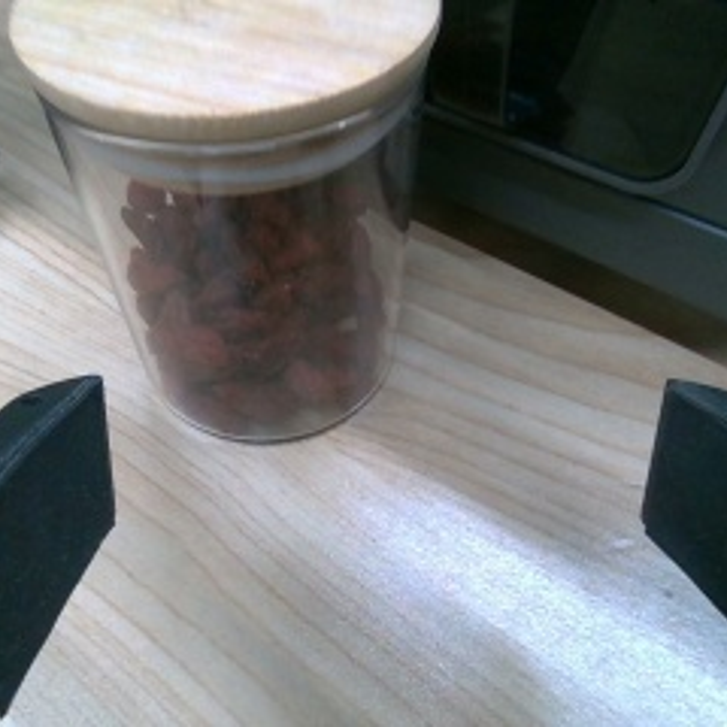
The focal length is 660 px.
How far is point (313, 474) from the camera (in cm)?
14.8
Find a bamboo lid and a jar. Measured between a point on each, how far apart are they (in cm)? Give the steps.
Bamboo lid: at (210, 71), depth ≈ 9.1 cm
Jar: at (234, 107), depth ≈ 8.6 cm
Difference in the image plane ≈ 0.8 cm
Depth difference = 9.1 - 8.6 = 0.5 cm
Distance = sqrt(difference in the image plane^2 + depth difference^2) = sqrt(0.8^2 + 0.5^2) = 0.9 cm
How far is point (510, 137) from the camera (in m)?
0.146
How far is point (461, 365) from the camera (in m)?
0.165
